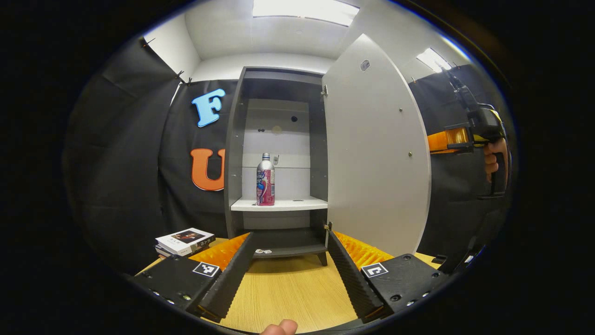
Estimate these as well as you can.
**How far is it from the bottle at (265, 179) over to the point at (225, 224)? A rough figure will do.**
The distance is about 57 centimetres.

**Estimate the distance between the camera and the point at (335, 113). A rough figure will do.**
Somewhere near 45 centimetres.

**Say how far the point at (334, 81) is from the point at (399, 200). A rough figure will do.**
My estimate is 47 centimetres.

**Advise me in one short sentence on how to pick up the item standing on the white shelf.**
Grip it gently around the middle and keep it upright as you lift it off the shelf.

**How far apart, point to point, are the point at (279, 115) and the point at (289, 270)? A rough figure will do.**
Approximately 85 centimetres.

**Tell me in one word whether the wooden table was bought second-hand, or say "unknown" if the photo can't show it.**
Unknown

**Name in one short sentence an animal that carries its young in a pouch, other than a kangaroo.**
A koala carries its young in a pouch.

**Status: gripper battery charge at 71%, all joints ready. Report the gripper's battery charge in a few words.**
71% charge.

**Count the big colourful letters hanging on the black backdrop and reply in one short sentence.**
There are two big letters on the backdrop.

